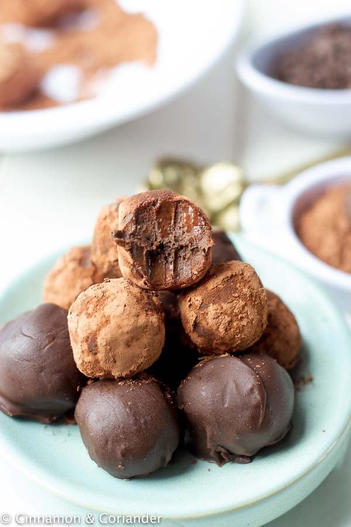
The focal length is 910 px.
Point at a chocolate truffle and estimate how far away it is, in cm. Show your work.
Pixel: (235, 406)
Endpoints: (186, 439), (286, 372)
Apparent span = sqrt((286 - 186)^2 + (439 - 372)^2) = 120 px
Actual span ≈ 3.1 cm
Distance = focal length * actual span / apparent span = 910 * 3.1 / 120 = 23.5 cm
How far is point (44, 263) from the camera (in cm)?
29.5
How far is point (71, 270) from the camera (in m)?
0.269
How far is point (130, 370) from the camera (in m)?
0.235
